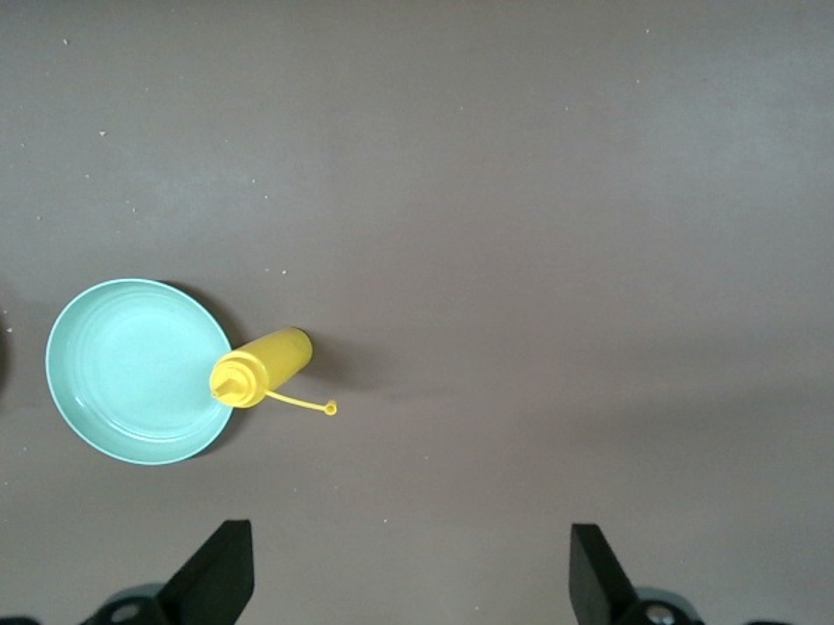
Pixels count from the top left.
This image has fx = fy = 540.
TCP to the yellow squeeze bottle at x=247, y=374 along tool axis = 26 cm
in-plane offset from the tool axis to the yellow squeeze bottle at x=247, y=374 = left 15 cm and up 0 cm
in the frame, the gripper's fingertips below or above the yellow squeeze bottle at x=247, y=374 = below
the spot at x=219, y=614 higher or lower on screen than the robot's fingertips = lower
